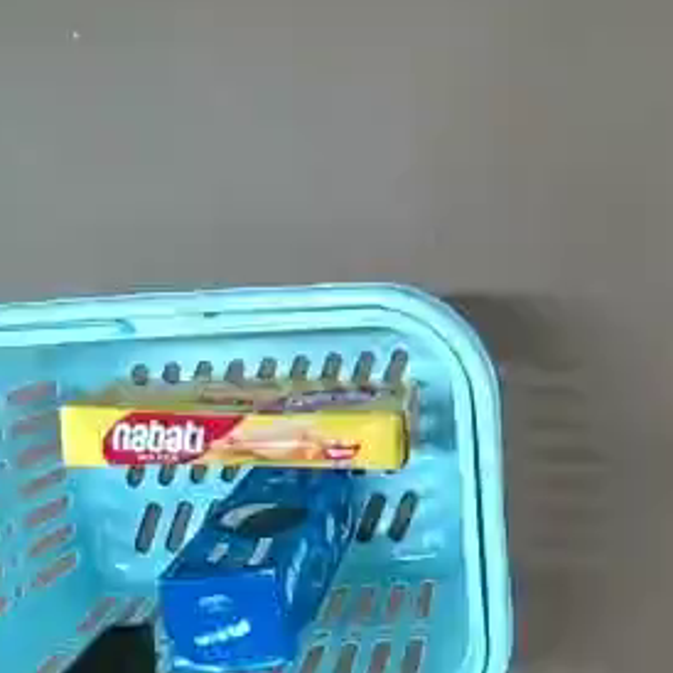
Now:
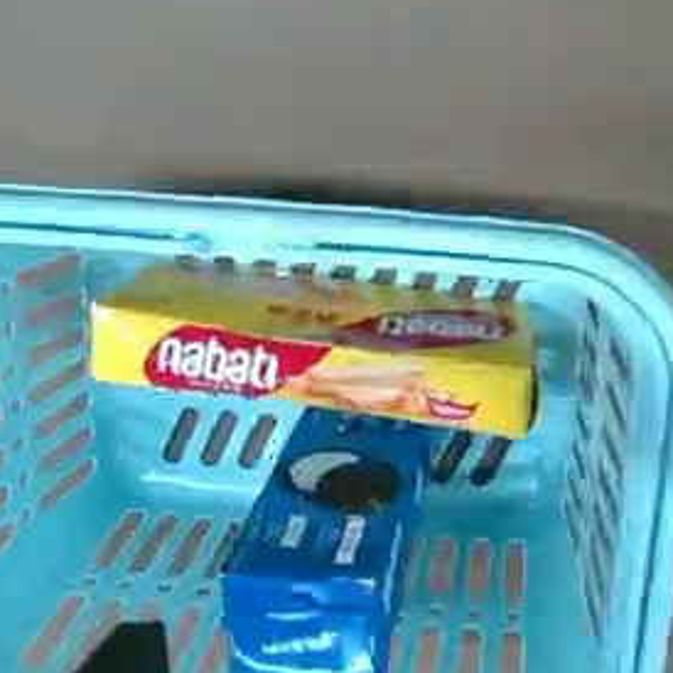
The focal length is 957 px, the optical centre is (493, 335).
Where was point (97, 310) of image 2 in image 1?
[65, 410]
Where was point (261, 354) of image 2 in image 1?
[191, 427]
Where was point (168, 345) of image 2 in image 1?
[120, 428]
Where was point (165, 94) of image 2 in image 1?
[117, 251]
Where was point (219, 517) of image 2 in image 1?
hidden
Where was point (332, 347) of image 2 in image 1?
[246, 416]
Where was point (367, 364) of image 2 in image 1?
[272, 425]
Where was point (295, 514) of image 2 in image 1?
[221, 542]
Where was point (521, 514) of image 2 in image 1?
[434, 560]
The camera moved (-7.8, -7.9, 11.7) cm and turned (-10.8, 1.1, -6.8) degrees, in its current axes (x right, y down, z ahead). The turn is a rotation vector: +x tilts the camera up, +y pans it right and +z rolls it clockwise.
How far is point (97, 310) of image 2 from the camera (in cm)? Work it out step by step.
In image 1: (65, 410)
Lens distortion: small
With the camera's turn undone = (65, 410) rotated by (10.8, -1.1, 6.8) degrees = (44, 176)
Shift in y = 176 - 310 = -134 px
Pixels from centre = 176 - 335 = -159 px
Depth = (focal length * move down - pixels from centre * move ahead) / shift = (957 * (-7.9) - (-159) * 11.7) / (-134) = (-7560.3 - (-1860.3)) / (-134) = -5700 / (-134) = 42.5 cm
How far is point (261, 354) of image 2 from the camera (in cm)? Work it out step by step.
In image 1: (191, 427)
Lens distortion: small
With the camera's turn undone = (191, 427) rotated by (10.8, -1.1, 6.8) degrees = (172, 209)
Shift in y = 209 - 354 = -145 px
Pixels from centre = 209 - 335 = -126 px
Depth = (focal length * move down - pixels from centre * move ahead) / shift = (957 * (-7.9) - (-126) * 11.7) / (-145) = (-7560.3 - (-1474.2)) / (-145) = -6086.1 / (-145) = 42.0 cm
